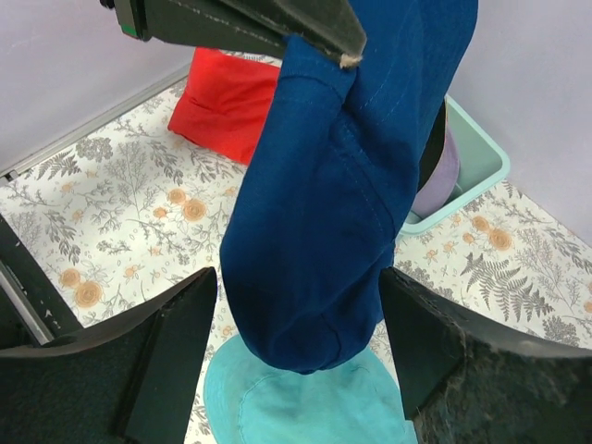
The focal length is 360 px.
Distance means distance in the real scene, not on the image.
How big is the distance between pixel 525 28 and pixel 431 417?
23.24 inches

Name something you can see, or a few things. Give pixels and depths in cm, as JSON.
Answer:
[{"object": "lavender hat", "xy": [433, 185], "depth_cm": 60.7}, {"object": "hanging dark blue hat", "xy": [325, 232], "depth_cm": 13.9}]

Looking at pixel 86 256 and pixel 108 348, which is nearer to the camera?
pixel 108 348

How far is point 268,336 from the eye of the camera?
143mm

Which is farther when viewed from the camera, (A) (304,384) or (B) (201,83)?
(B) (201,83)

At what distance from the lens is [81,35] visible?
0.586 meters

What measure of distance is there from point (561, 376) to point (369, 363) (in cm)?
32.1

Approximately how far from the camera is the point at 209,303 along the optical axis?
5.32 inches

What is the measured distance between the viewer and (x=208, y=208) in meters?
0.611

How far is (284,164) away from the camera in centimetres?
12.1

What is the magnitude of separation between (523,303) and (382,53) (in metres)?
0.598

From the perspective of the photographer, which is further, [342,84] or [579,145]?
[579,145]

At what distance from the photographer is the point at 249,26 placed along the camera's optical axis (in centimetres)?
12.2

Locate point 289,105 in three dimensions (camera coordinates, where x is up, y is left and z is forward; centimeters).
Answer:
(3.9, 0.3, 11.9)

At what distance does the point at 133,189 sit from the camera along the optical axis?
0.616m

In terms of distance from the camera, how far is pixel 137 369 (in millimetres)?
76

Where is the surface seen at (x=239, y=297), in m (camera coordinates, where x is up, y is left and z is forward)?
(-0.027, 0.023, 0.138)

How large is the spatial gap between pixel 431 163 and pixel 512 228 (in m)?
0.196
